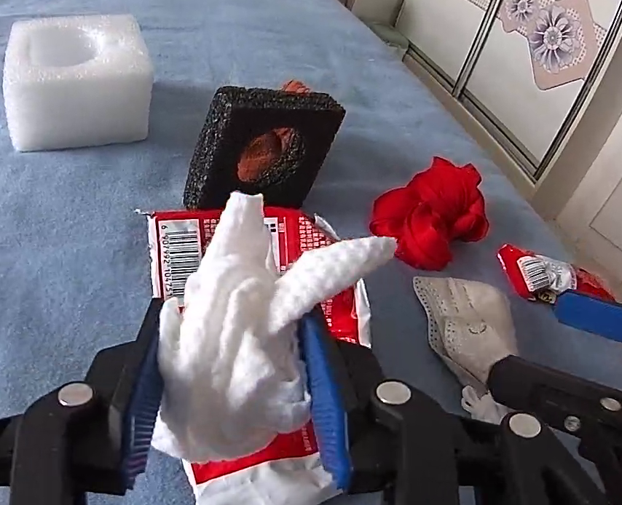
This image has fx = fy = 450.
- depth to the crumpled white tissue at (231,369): 10.3 cm
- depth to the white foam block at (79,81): 19.5 cm
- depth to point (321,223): 18.2 cm
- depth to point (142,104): 22.4 cm
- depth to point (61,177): 20.3 cm
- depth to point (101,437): 7.0 cm
